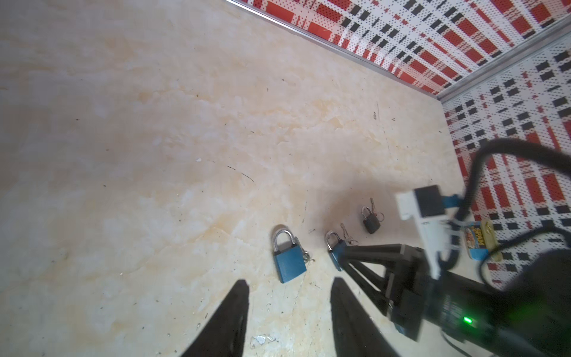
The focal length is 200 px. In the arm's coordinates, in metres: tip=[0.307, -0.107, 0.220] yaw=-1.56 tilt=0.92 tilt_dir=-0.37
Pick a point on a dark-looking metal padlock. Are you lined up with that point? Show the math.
Dark-looking metal padlock: at (371, 222)
Where the gripper would land, going straight down: (218, 271)
Offset right in the image ≈ 0.284 m
Offset up in the image ≈ 0.078 m
Image right, in the arm's axes = (cos(yaw), sin(yaw)) = (cos(-1.56), sin(-1.56)) = (0.011, -1.000)
Image up, in the arm's axes = (-sin(yaw), cos(yaw)) = (1.000, 0.011)
Move = offset right * image right + offset up * image up = 0.284 * (0.011, -1.000) + 0.078 * (1.000, 0.011) = (0.081, -0.283) m
Target = tip + move = (0.307, -0.107) + (0.081, -0.283) = (0.388, -0.390) m
Length of the move = sqrt(0.081^2 + (-0.283)^2) = 0.294 m
Lined up (within 0.02 m)? 0.294 >= 0.02, so no
